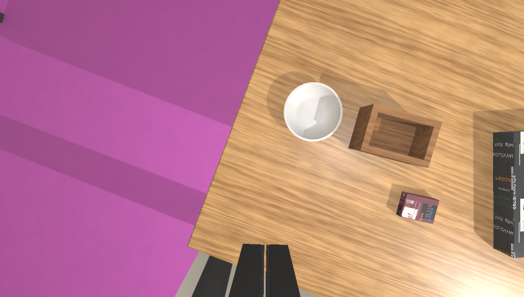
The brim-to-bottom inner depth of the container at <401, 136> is 1.4 in.
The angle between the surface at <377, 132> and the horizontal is 0 degrees.
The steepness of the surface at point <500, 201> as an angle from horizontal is 90 degrees.
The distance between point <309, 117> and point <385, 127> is 4.4 in.
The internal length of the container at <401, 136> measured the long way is 3.0 in.
